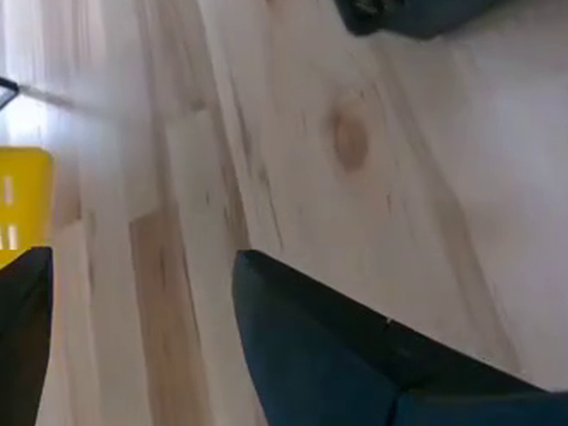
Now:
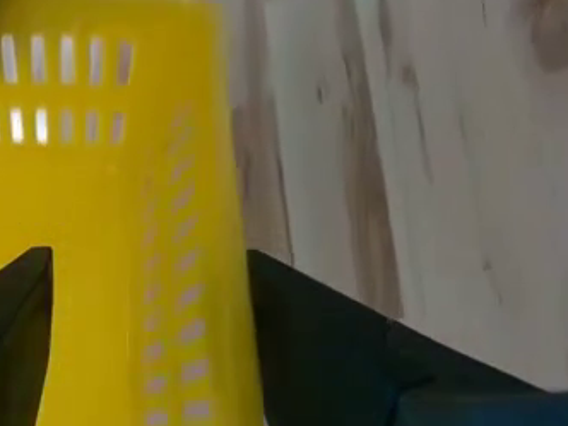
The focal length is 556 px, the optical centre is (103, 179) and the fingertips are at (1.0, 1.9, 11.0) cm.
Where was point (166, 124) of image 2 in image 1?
[43, 229]
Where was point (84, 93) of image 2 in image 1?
out of view
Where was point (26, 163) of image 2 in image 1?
out of view
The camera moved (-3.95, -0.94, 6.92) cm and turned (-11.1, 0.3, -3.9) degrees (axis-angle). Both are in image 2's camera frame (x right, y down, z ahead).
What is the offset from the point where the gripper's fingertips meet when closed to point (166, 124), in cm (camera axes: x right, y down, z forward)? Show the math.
Same point in image 1: (43, 229)
Lens distortion: small
With the camera's turn undone = (43, 229) rotated by (11.1, -0.3, 3.9) degrees = (40, 117)
Parallax in x = 40 - 166 = -126 px
Pixels from centre = 40 - 103 = -63 px
Depth = (focal length * move right - pixels from centre * move ahead) / parallax = (556 * (-3.95) - (-63) * 6.92) / (-126) = (-2196.2 - (-435.96)) / (-126) = -1760.24 / (-126) = 14.0 cm
Right of the camera = (x - centre x) * depth / focal length = (166 - 103) * 14.0 / 556 = 1.6 cm
Down from the camera = (y - centre y) * depth / focal length = (124 - 179) * 14.0 / 556 = -1.4 cm
Offset = (right, down, depth) - fingertips = (1.6, -1.4, 14.0) - (1.0, 1.9, 11.0) = (0.6, -3.3, 3.0) cm
Would the fingertips close on that exact spot? no
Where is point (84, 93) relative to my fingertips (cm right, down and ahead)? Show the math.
Same point in image 1: out of view, so can't triangulate
Estimated depth: about 14.3 cm
Right of the camera = (x - centre x) * depth / focal length = (84 - 103) * 14.3 / 556 = -0.5 cm
Down from the camera = (y - centre y) * depth / focal length = (93 - 179) * 14.3 / 556 = -2.2 cm
Offset = (right, down, depth) - fingertips = (-0.5, -2.2, 14.3) - (1.0, 1.9, 11.0) = (-1.5, -4.1, 3.3) cm
Would the fingertips close on that exact spot? no
